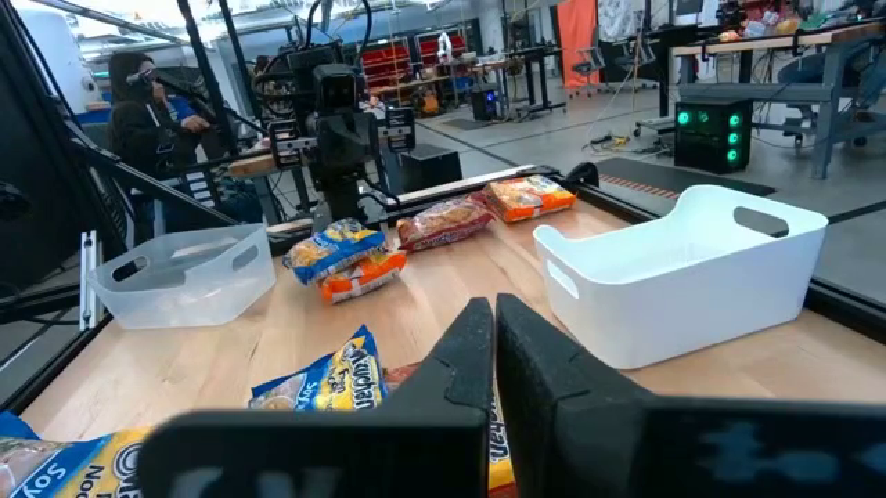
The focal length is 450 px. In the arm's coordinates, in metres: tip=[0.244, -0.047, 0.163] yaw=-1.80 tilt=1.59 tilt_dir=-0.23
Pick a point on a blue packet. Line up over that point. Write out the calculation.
Blue packet: at (346, 242)
Going straight down, the gripper lands: below the picture
Gap right in the picture ≈ -0.144 m
Gap up in the picture ≈ 0.414 m
Picture right, in the arm's axes = (cos(yaw), sin(yaw)) = (cos(-1.80), sin(-1.80)) = (-0.227, -0.974)
Picture up, in the arm's axes = (-sin(yaw), cos(yaw)) = (0.974, -0.227)
Move = gap right · picture right + gap up · picture up = -0.144 · (-0.227, -0.974) + 0.414 · (0.974, -0.227) = (0.436, 0.046) m
Goal = tip + move = (0.244, -0.047) + (0.436, 0.046) = (0.680, -0.001) m
Length of the move = √(0.436² + 0.046²) = 0.438 m
Lined up already (within 0.02 m)? 0.438 ≥ 0.02, so no
